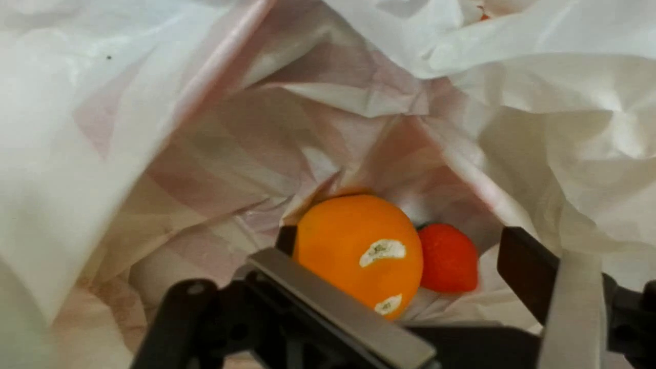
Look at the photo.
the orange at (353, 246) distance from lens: 7.5 inches
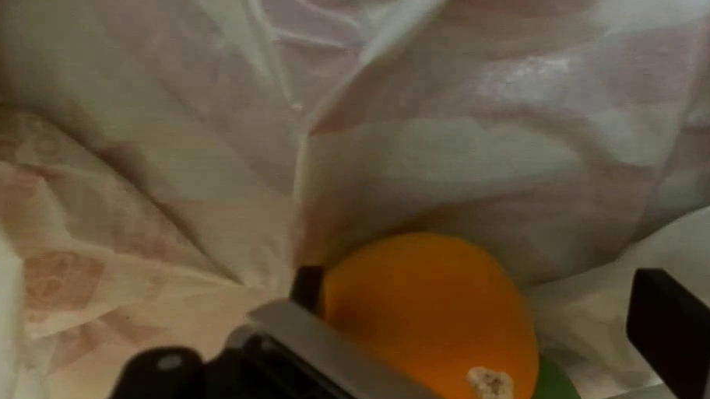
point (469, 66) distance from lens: 6.1 inches
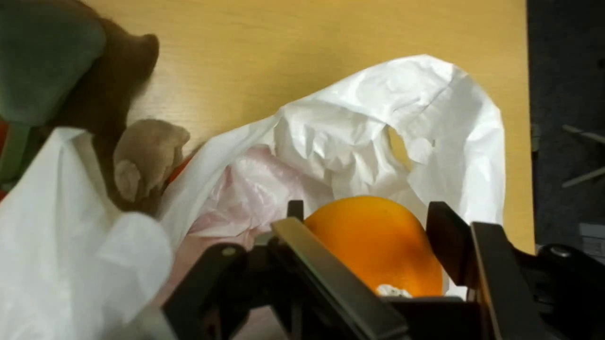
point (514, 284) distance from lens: 3.6 inches
